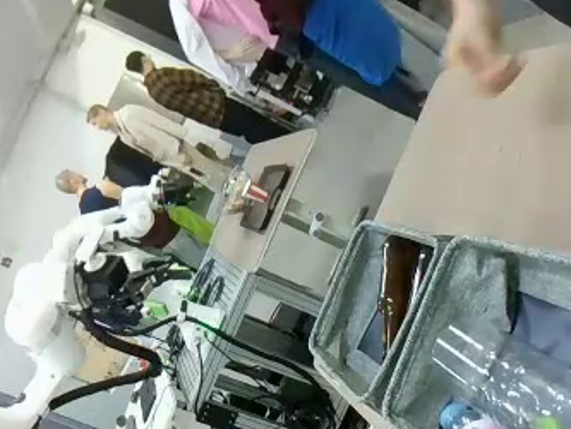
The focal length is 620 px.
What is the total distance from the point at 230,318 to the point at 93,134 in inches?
152.93

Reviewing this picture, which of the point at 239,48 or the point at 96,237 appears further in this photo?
the point at 239,48

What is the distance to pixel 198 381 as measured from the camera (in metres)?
2.231

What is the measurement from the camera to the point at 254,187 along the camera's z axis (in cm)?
252.2

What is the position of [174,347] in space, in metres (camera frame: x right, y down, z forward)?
(-0.475, 0.552, 2.552)

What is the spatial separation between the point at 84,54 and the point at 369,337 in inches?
217.65

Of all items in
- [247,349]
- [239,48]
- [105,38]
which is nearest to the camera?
[247,349]

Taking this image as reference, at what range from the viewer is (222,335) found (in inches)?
89.16

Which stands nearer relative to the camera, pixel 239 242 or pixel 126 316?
pixel 126 316

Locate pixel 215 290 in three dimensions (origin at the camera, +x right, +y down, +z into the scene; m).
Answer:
(-0.295, 0.314, 2.569)

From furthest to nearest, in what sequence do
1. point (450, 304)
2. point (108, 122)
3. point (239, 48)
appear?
point (108, 122) > point (239, 48) > point (450, 304)

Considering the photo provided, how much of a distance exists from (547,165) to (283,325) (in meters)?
2.467

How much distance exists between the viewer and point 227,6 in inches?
106.54

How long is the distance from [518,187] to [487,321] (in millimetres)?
194

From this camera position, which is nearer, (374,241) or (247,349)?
(374,241)

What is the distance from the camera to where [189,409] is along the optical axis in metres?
2.267

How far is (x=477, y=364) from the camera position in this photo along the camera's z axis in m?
0.648

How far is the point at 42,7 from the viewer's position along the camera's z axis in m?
4.807

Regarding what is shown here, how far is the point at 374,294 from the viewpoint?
957 millimetres

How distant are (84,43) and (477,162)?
5605mm

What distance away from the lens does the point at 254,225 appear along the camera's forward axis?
2414 millimetres

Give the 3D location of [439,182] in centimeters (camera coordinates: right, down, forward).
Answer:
(24.0, -5.2, 95.1)

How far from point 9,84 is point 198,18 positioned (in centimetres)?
269.3
